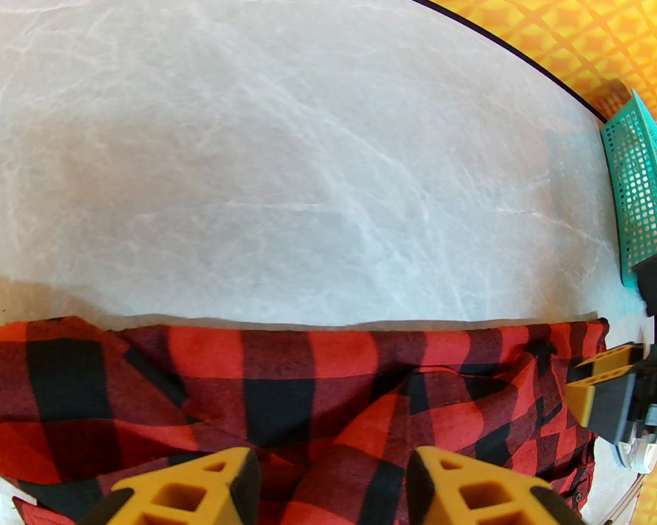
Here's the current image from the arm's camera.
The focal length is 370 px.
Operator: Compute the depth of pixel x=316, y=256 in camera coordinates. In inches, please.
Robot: 8.4
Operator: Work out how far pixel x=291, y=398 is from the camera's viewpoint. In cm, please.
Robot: 18.2
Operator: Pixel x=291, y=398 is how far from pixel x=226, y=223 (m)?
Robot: 0.099
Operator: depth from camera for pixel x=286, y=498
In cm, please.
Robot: 15.4
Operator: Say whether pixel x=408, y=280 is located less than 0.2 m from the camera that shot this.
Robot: no
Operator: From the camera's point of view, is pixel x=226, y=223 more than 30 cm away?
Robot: no
